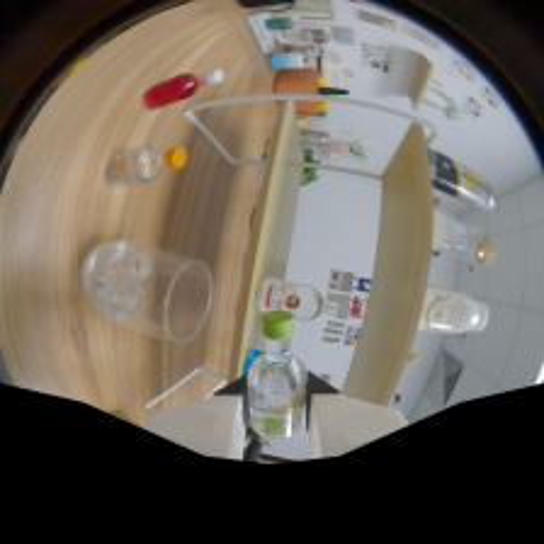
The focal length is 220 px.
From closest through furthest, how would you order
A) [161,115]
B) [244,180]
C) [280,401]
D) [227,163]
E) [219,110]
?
[280,401], [161,115], [219,110], [227,163], [244,180]

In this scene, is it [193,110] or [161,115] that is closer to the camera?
[161,115]

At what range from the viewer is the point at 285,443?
2067 mm

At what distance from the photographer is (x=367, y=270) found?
1886 mm

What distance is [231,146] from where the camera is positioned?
399mm

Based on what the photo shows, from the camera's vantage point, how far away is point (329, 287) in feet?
6.438

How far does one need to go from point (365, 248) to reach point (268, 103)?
1.672 meters

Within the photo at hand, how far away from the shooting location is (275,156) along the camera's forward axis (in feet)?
0.637

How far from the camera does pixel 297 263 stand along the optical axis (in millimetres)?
2017

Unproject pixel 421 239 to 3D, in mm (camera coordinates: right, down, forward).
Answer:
(150, -35, 173)

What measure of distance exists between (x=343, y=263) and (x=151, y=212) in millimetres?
1886

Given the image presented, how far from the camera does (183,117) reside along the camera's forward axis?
23.0 centimetres

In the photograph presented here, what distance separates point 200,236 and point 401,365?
36.9 centimetres

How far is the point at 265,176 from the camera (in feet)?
0.643

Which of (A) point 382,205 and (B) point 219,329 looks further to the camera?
(B) point 219,329

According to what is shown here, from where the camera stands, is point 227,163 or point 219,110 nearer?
point 219,110

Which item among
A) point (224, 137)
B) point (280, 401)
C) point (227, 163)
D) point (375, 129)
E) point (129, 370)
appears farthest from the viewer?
point (375, 129)

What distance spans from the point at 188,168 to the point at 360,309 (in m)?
1.959

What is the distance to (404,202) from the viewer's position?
22.7cm

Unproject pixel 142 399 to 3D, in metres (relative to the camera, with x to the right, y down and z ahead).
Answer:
(-0.211, 0.204, 0.248)

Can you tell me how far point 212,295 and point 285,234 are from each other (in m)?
0.239

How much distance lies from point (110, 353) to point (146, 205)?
0.196 metres

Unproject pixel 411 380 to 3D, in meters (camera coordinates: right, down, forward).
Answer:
(1.571, 1.202, 1.769)
